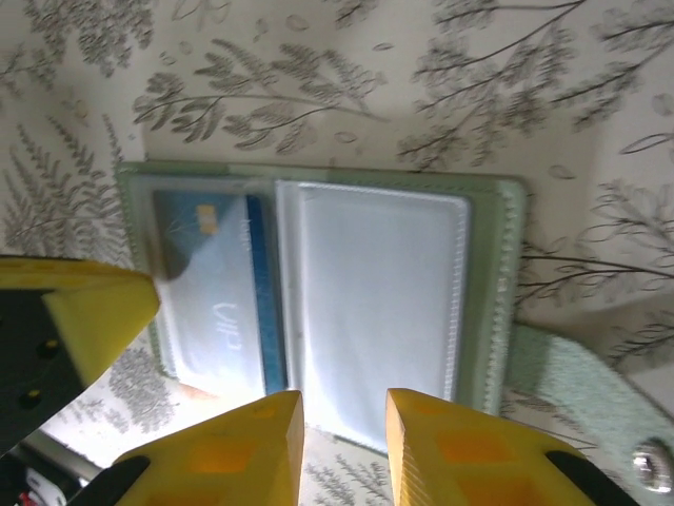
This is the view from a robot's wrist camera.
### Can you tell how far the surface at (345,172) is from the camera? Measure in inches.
Measured from the camera, the surface at (345,172) is 5.1 inches away.

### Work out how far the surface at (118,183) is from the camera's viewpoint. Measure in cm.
Looking through the camera, the surface at (118,183) is about 18.6 centimeters away.

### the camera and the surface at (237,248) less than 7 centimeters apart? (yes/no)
no

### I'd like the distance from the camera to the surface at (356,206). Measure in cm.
Along the camera's viewing axis, the surface at (356,206) is 12.7 centimeters out.

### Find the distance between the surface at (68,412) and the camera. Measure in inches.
The surface at (68,412) sits 11.4 inches from the camera.

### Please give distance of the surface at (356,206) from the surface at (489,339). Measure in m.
The surface at (356,206) and the surface at (489,339) are 0.057 meters apart.

